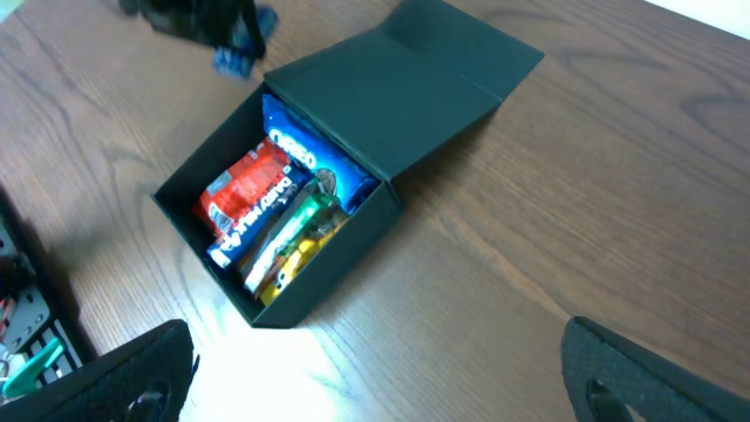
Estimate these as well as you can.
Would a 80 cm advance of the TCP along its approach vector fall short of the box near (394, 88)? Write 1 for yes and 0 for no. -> 0
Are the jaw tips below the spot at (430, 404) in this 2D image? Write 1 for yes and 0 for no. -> 0.
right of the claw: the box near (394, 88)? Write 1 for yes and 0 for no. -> 1
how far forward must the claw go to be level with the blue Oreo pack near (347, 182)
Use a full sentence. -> The gripper's remaining advance to be level with the blue Oreo pack near (347, 182) is 264 mm.
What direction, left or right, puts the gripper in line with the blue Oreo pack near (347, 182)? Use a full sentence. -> Aligning the TCP with the blue Oreo pack near (347, 182) requires a shift to the left.
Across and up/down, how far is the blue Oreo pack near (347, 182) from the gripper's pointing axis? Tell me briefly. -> It's 24 mm left and 55 mm down.
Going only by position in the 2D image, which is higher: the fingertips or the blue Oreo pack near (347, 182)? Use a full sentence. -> In the 2D image, the blue Oreo pack near (347, 182) appears higher than the fingertips.
